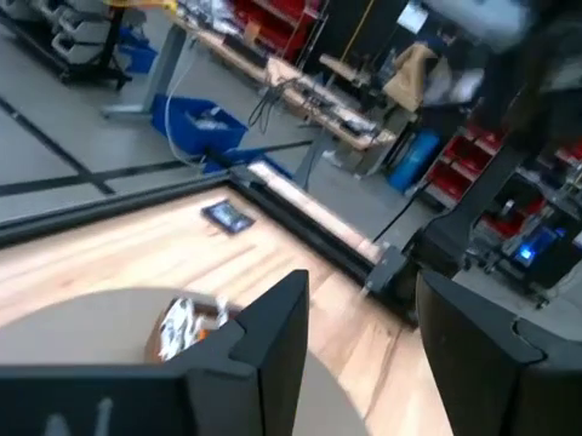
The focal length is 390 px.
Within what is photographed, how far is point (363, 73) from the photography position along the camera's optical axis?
419.9 centimetres

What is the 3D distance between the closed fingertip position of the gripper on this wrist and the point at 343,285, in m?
0.536

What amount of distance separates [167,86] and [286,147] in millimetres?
1150

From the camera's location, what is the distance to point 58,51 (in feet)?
8.561

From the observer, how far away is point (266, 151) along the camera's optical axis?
3.274 metres

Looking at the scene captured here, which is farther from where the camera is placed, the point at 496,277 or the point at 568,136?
the point at 496,277

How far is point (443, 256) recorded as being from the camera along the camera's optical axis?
1.878ft

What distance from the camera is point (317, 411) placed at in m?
0.407

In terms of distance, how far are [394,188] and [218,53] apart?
2.594 m

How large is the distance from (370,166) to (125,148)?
240.8 cm

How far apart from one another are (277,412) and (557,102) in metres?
0.261

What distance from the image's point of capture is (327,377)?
1.481ft

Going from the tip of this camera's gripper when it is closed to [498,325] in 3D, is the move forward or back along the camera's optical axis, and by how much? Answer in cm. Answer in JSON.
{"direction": "back", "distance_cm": 4.1}

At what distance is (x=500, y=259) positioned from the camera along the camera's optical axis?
346.4 cm

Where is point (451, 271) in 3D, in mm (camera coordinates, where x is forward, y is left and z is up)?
(574, -244, -82)

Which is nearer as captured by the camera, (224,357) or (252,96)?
(224,357)

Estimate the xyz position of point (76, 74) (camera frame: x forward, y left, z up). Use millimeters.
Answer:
(2689, 1381, 934)

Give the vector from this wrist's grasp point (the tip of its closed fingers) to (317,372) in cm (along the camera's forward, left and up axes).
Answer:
(34.3, -1.0, -15.9)

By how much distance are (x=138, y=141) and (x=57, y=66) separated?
0.811 metres

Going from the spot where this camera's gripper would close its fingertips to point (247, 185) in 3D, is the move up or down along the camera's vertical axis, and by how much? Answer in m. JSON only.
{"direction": "up", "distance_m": 0.078}

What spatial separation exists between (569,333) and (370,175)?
2.393 metres

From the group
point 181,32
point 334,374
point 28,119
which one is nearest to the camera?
point 334,374

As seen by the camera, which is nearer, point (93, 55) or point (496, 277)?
point (93, 55)

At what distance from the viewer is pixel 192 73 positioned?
3702 mm

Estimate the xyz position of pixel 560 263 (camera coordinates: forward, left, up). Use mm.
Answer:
(3246, -2398, -405)

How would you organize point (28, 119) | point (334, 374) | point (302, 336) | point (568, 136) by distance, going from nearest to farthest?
point (302, 336)
point (568, 136)
point (334, 374)
point (28, 119)

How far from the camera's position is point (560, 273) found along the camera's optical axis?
10.700 feet
